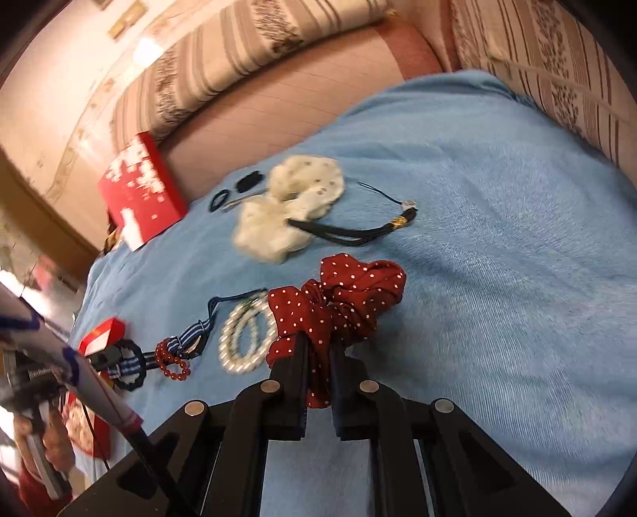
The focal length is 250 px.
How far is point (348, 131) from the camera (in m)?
0.33
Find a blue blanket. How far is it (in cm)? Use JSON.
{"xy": [514, 320], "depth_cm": 10.9}
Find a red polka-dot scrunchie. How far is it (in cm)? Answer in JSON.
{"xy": [343, 304], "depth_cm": 12.5}
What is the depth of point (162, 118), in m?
0.37
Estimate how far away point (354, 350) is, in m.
0.15
